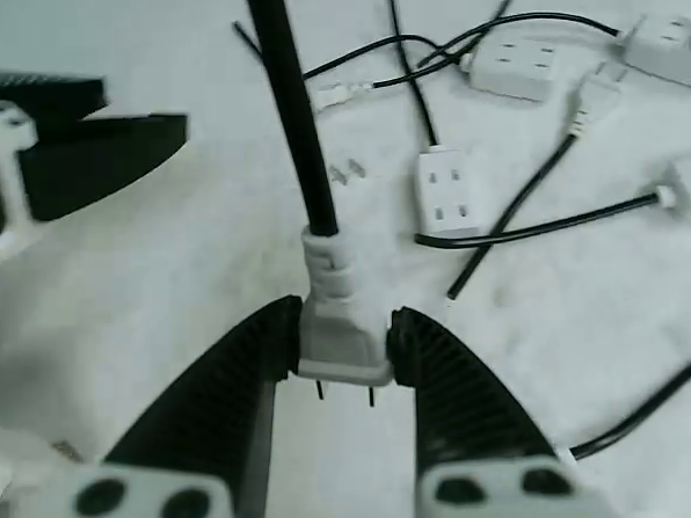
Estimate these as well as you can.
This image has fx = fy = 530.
the white two-prong plug located at (337,320) distance from viewpoint (metres) = 0.13
real distance the white two-prong plug located at (337,320) to the spot at pixel (248,68) (metres) = 0.31
the spot at pixel (668,282) z distance from camera (metres) = 0.25
the spot at pixel (439,29)/the spot at pixel (159,482) farther from lens = spot at pixel (439,29)
